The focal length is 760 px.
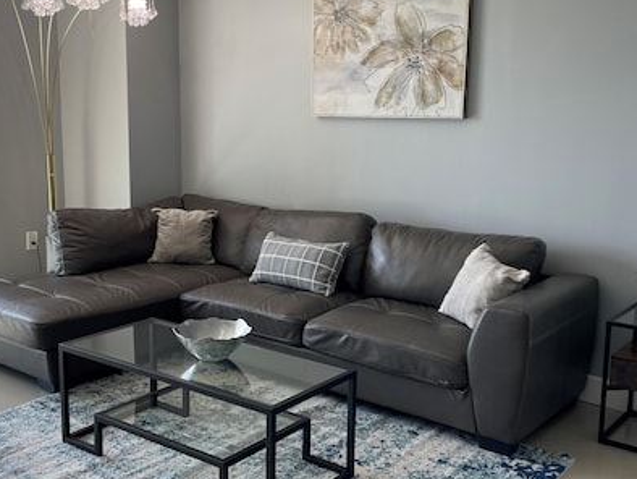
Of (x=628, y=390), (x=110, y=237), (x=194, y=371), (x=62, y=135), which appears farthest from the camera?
(x=62, y=135)

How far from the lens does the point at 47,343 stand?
353 cm

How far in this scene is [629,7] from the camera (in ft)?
11.2

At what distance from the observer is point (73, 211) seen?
4.34 metres

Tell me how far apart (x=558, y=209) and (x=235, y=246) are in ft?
6.15

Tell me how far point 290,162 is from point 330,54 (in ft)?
2.36

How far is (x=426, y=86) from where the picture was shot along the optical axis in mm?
4012

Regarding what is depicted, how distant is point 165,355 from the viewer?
9.79 feet

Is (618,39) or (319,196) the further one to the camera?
(319,196)

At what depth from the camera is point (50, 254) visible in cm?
429

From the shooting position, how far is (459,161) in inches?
157

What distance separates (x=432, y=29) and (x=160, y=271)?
1.99m

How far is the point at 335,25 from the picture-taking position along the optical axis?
4.30 meters

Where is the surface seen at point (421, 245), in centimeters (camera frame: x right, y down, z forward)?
(52, 3, 386)

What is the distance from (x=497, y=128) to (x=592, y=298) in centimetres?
96

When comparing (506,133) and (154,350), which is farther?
(506,133)

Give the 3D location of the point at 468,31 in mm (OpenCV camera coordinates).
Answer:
(754, -1050, 3838)

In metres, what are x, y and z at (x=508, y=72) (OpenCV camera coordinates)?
(0.94, -0.83, 3.78)

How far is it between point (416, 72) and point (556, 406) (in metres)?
1.84

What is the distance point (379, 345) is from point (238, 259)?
1500mm

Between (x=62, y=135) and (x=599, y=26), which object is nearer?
(x=599, y=26)

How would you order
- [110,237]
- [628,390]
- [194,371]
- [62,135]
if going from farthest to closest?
[62,135] > [110,237] > [628,390] > [194,371]

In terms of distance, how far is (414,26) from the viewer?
400cm
